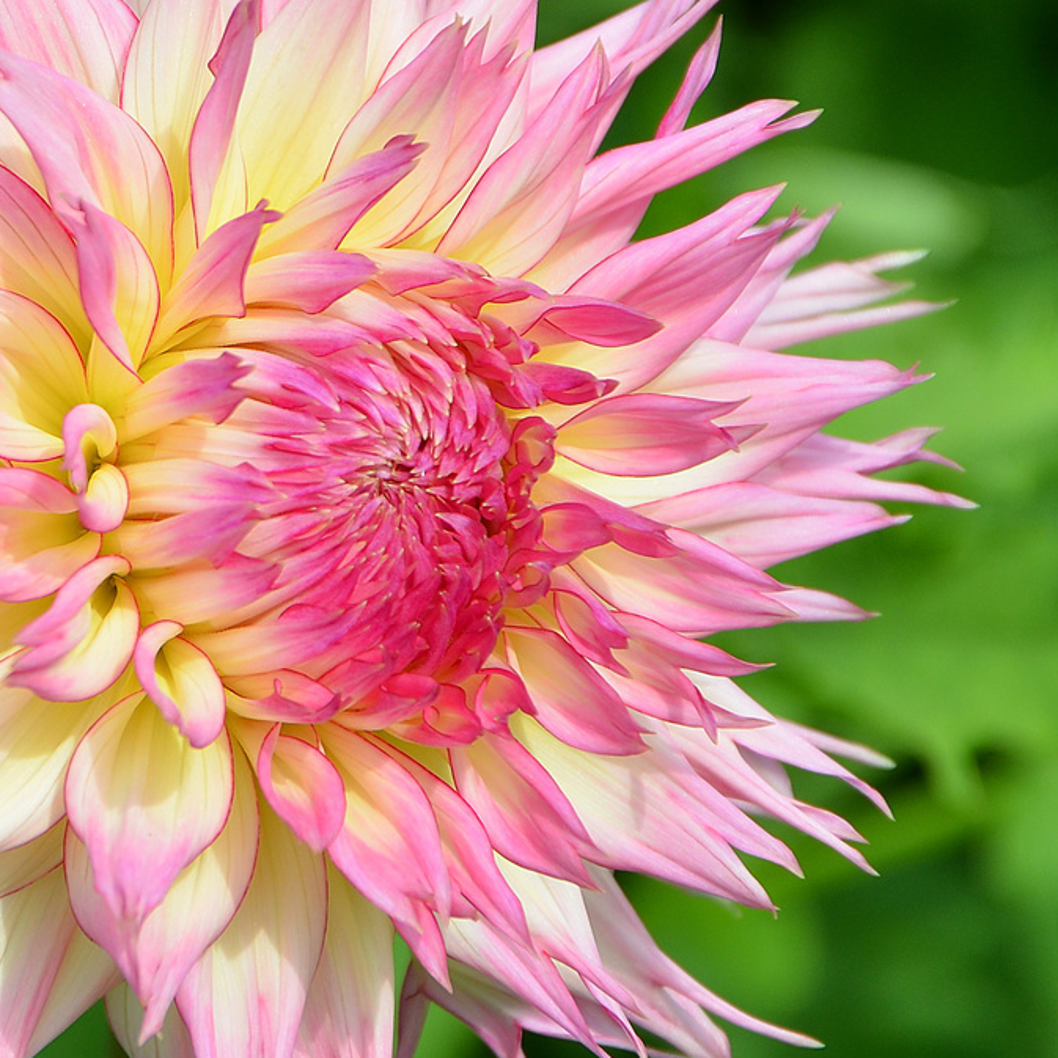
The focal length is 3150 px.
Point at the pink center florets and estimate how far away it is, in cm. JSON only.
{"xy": [401, 522], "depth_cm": 32.4}
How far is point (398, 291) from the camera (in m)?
0.328
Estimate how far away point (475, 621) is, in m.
0.326
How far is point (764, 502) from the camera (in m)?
0.336
